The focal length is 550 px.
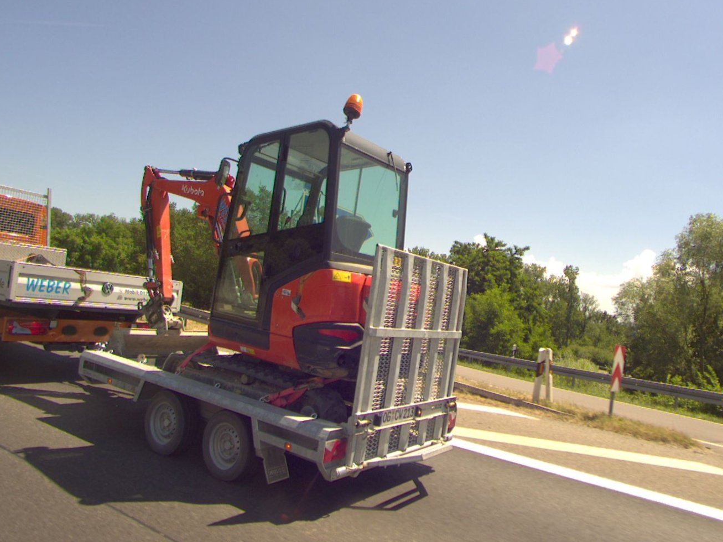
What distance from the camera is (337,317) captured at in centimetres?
416

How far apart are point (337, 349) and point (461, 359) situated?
0.96 m

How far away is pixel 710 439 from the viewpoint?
8.84 metres

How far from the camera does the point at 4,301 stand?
6.20m

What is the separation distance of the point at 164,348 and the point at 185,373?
73.9 inches

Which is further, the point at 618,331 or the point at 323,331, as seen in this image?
the point at 618,331

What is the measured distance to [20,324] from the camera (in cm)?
614

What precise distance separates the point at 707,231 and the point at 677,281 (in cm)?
354

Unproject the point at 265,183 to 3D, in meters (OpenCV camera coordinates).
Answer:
(-0.96, -0.84, 5.66)

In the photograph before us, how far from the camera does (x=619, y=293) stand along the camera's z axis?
1317 inches

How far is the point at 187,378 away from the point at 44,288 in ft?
6.13

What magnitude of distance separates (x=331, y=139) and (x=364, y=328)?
155 cm

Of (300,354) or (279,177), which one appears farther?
(279,177)

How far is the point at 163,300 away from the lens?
6.28m

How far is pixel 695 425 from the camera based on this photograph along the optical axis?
37.2 ft

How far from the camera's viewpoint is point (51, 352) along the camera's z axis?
6.15 m

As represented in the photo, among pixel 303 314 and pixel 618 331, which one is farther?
pixel 618 331

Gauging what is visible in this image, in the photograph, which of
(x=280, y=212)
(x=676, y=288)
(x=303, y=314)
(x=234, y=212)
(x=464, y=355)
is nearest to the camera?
(x=464, y=355)

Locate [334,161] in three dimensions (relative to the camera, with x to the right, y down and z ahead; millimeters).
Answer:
(-201, -810, 4307)

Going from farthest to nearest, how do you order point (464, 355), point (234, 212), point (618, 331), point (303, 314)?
point (618, 331) > point (234, 212) > point (303, 314) > point (464, 355)

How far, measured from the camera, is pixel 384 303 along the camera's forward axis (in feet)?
12.4

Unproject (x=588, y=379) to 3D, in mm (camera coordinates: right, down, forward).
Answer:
(7729, 3564, 17842)

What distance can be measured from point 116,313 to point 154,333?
47.1 inches
